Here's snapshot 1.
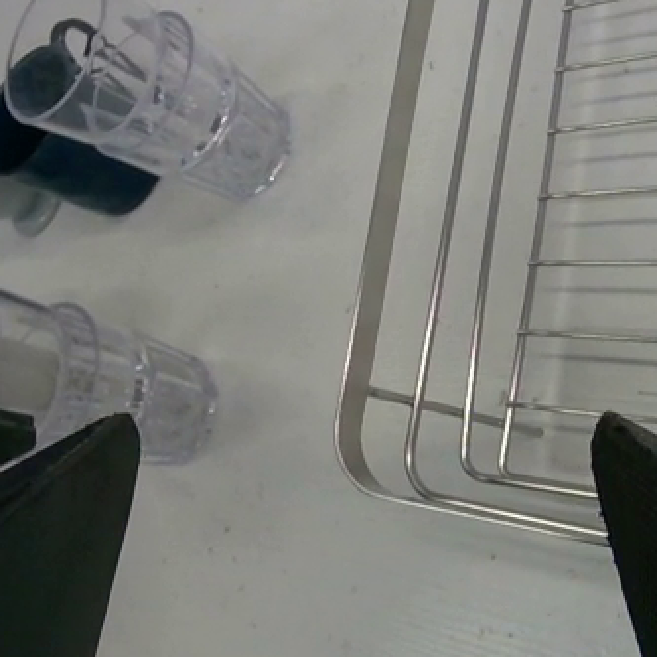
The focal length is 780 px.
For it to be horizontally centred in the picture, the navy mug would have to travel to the right.
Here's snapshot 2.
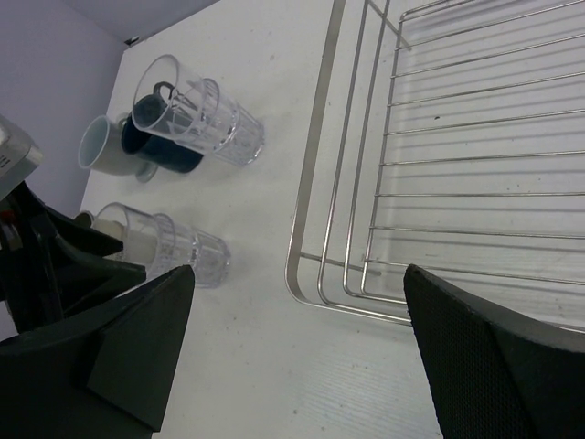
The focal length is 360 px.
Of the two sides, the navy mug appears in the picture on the left.
